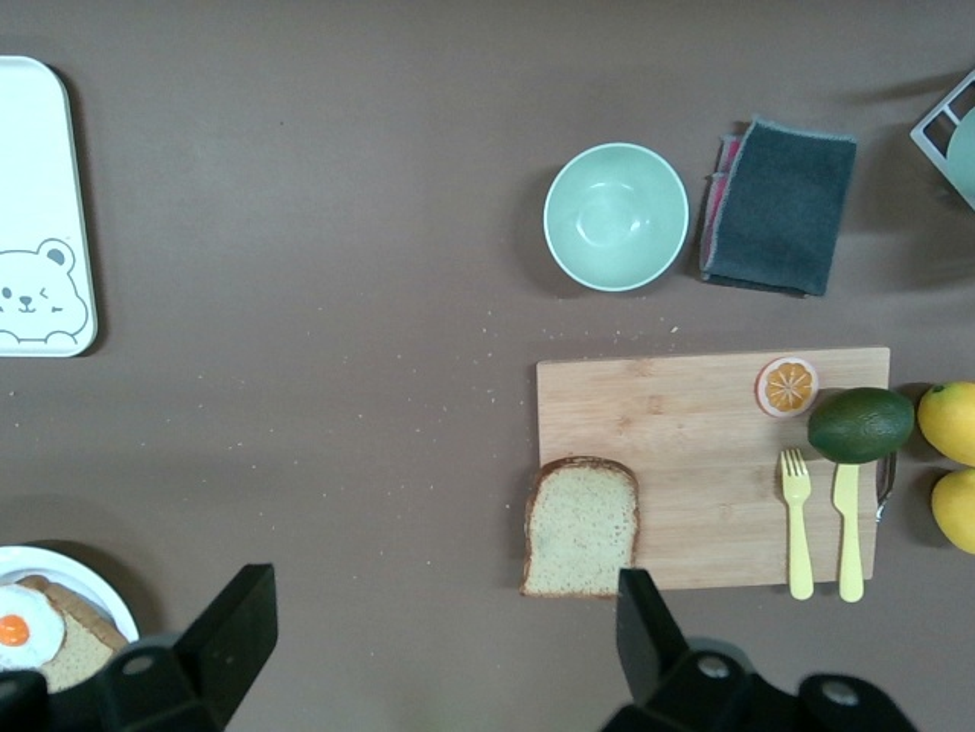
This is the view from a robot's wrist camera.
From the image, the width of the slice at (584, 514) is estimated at 10.6 centimetres.
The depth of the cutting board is 55.9 centimetres.
